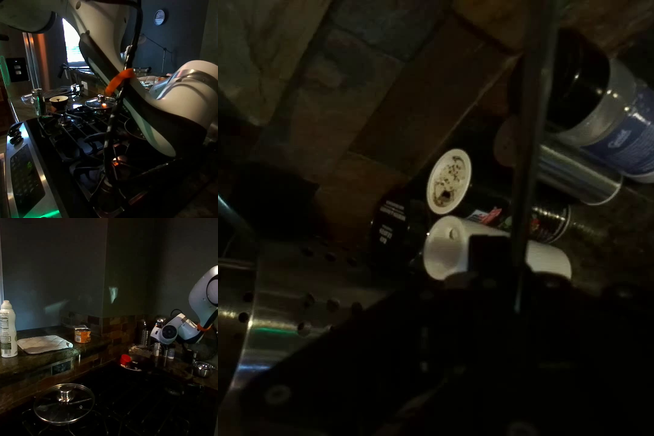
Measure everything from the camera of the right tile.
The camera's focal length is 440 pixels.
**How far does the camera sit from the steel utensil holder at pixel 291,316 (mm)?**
231 millimetres

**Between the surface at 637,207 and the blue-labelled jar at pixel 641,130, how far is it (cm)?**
6.2 centimetres

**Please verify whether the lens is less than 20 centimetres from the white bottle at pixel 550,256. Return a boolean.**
false

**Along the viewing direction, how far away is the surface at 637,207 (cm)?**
26.9 centimetres

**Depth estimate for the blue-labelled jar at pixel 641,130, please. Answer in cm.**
22.3 centimetres

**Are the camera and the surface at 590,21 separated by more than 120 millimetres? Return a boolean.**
true

